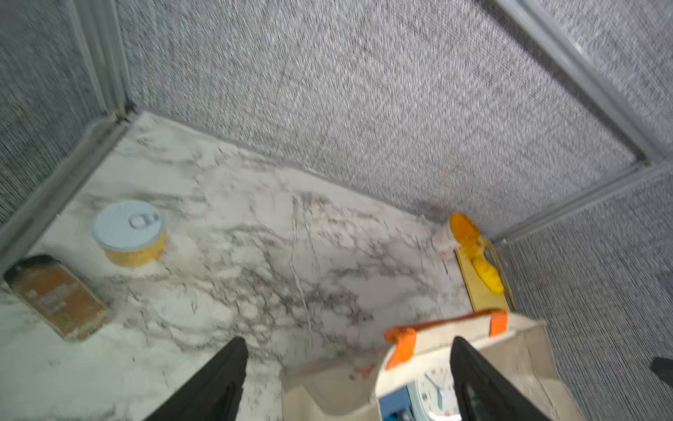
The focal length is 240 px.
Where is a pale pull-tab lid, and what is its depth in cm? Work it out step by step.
Pixel: (127, 234)
Edges: (121, 202), (133, 250)
Size in pixels = √((133 − 121)² + (250 − 202)²) = 49 px
Physical size ≈ 7.0 cm
Depth = focal length × physical size ÷ size in pixels = 240 × 7.0 ÷ 49 = 34.3 cm
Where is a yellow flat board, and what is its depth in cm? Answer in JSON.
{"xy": [469, 277], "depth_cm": 73.3}
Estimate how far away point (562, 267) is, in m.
0.739
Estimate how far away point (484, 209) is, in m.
0.782
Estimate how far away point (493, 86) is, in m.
0.480
